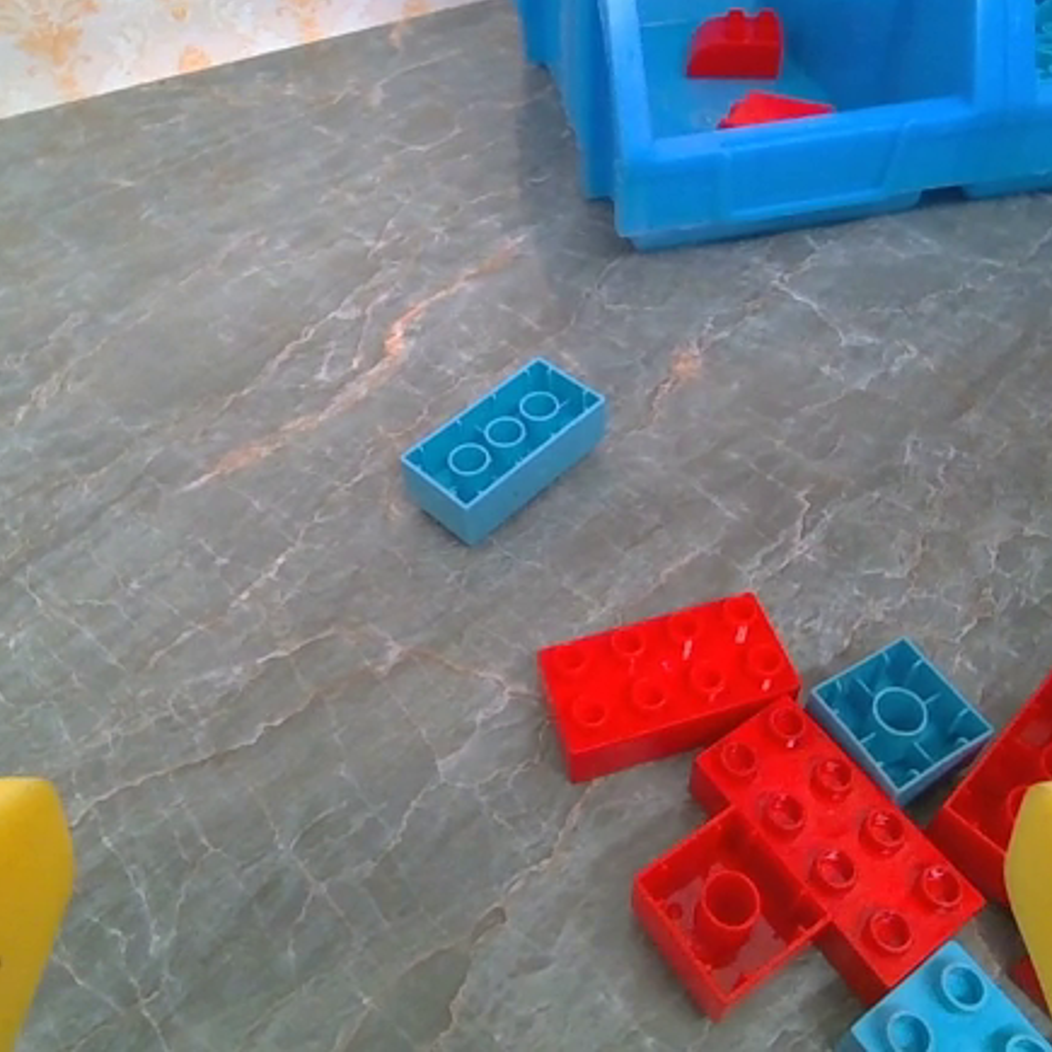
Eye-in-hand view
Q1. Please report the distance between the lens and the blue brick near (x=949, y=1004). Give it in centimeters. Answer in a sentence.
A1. Along the camera's viewing axis, the blue brick near (x=949, y=1004) is 19.5 cm out.

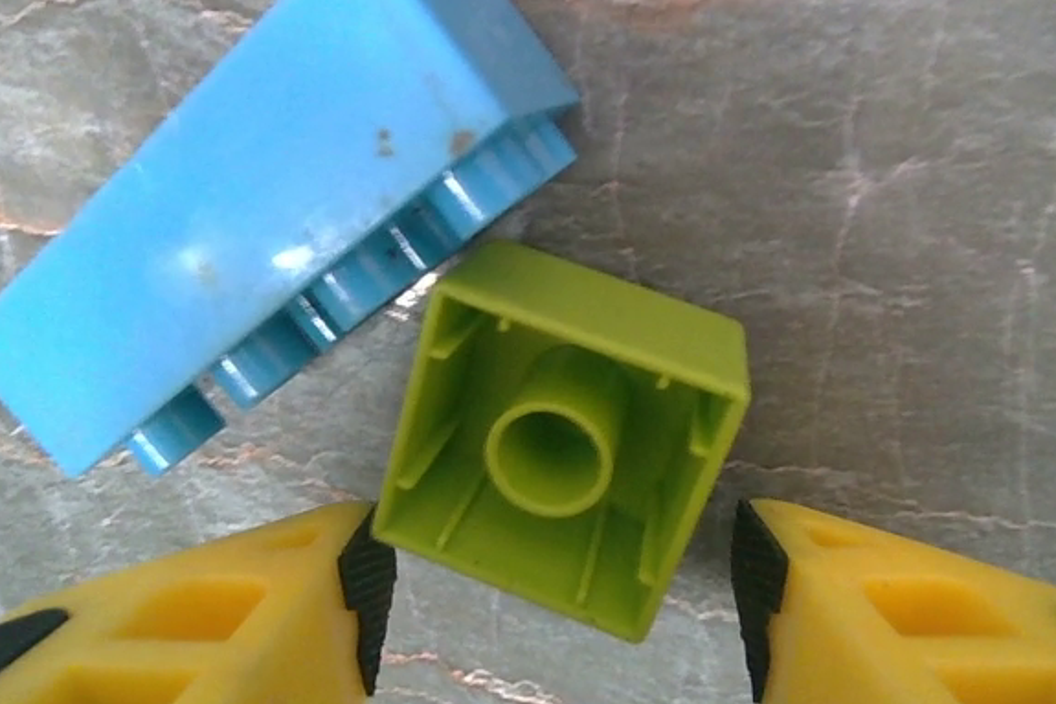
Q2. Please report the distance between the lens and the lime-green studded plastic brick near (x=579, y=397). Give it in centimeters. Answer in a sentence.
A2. Along the camera's viewing axis, the lime-green studded plastic brick near (x=579, y=397) is 7.2 cm out.

